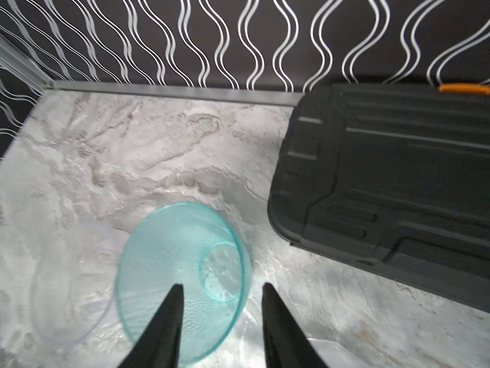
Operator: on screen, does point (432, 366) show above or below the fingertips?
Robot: below
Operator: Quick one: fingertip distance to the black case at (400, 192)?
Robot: 14.2 cm
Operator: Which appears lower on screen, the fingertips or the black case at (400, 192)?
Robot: the fingertips
